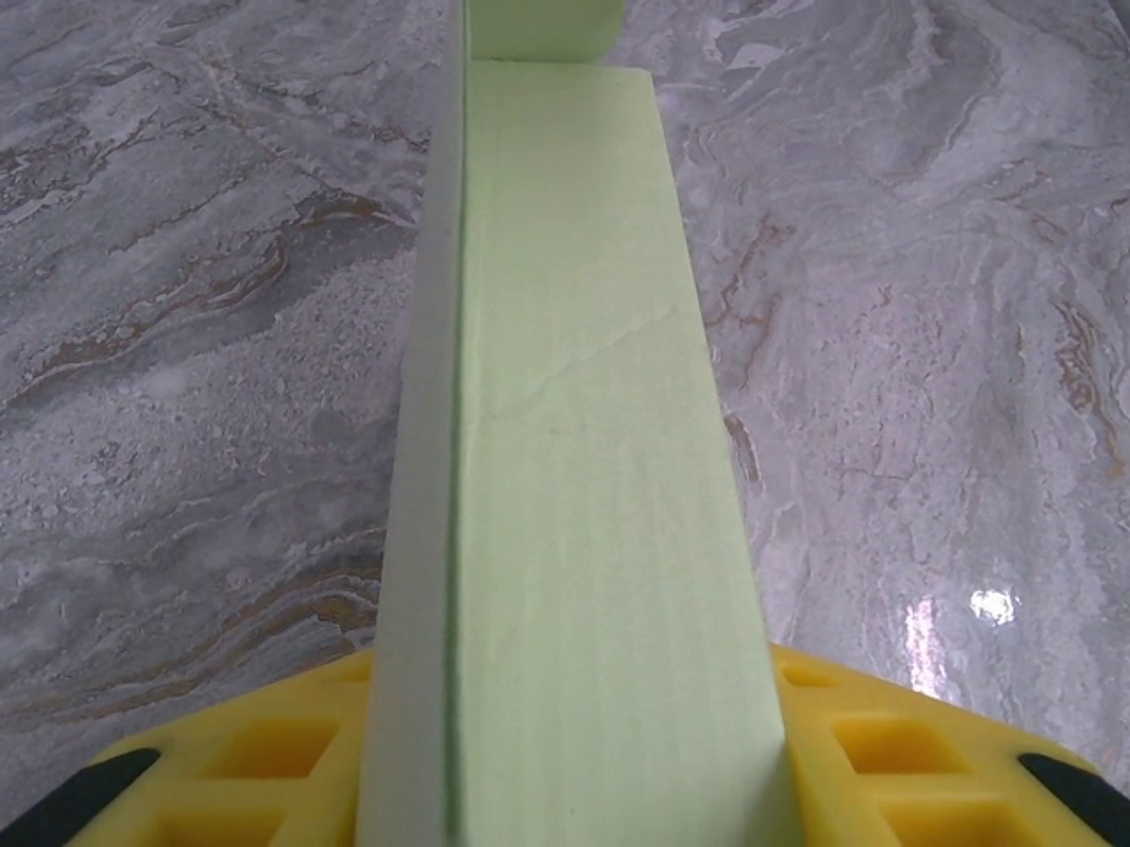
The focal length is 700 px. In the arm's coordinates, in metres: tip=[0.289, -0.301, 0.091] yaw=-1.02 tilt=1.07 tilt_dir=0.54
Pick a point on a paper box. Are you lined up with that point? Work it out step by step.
Paper box: at (583, 406)
Spot straight below the gripper: (583, 685)
Error right in the image: about 0.000 m
Error up in the image: about 0.022 m
Image right, in the arm's axes = (cos(yaw), sin(yaw)) = (cos(-1.02), sin(-1.02)) = (0.523, -0.852)
Image up, in the arm's axes = (-sin(yaw), cos(yaw)) = (0.852, 0.523)
Move = error right * image right + error up * image up = 0.000 * (0.523, -0.852) + 0.022 * (0.852, 0.523) = (0.019, 0.012) m
Target = tip + move = (0.289, -0.301) + (0.019, 0.012) = (0.308, -0.289) m
Length of the move = sqrt(0.019^2 + 0.012^2) = 0.022 m
Lined up (within 0.02 m)? 0.022 >= 0.02, so no
